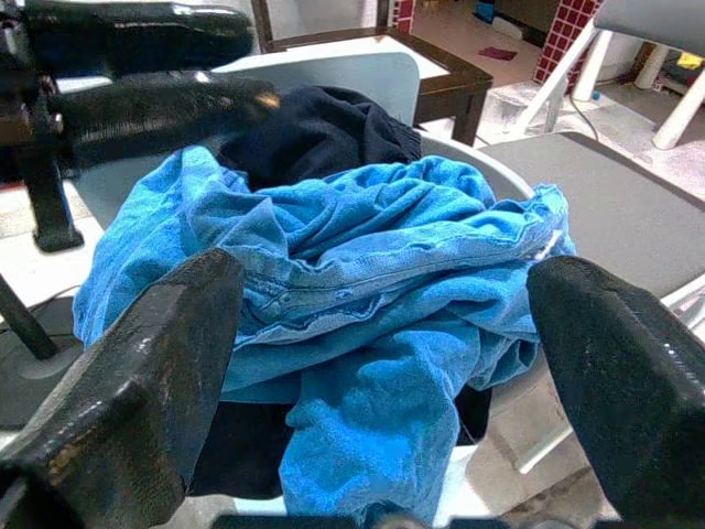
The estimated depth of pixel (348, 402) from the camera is 7 inches.
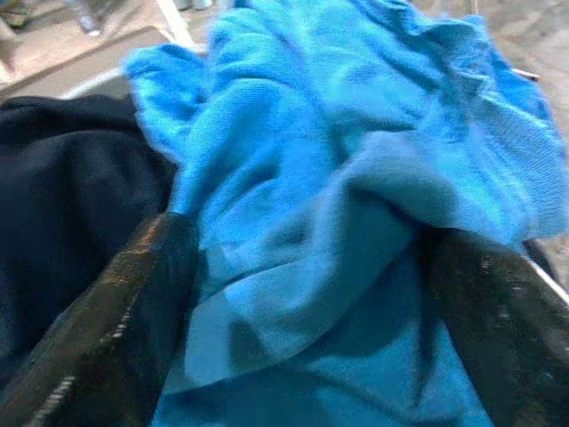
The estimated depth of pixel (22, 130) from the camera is 6 inches.
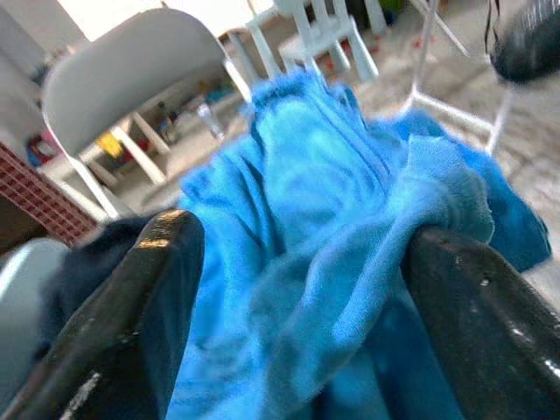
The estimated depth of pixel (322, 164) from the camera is 7 inches.
